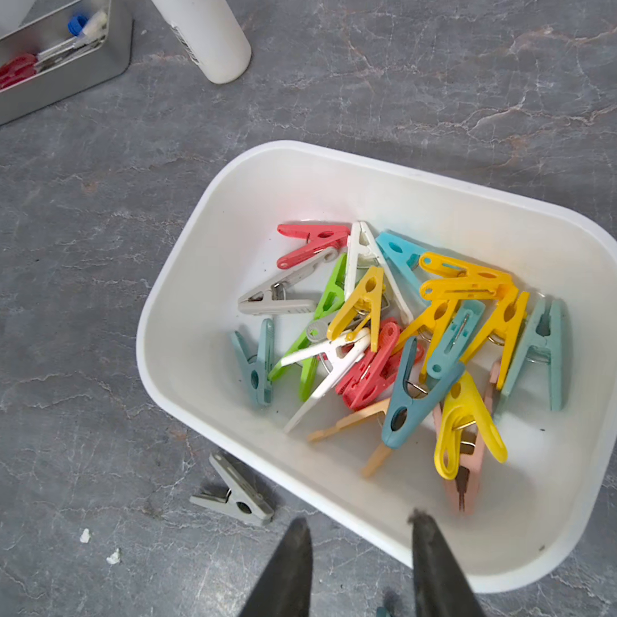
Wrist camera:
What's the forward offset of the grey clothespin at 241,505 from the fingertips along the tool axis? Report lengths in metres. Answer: ~0.104 m
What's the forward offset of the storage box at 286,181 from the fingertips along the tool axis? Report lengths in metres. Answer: ~0.203 m
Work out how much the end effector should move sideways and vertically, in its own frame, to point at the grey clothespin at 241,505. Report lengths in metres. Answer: Left 0.071 m, down 0.113 m
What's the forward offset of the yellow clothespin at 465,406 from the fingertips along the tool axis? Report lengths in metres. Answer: ~0.102 m
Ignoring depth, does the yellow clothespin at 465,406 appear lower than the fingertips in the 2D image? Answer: No
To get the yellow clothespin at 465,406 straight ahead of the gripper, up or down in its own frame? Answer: Down
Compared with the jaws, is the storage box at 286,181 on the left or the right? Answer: Left
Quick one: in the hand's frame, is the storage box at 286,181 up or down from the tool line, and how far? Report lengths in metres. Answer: Up 0.053 m
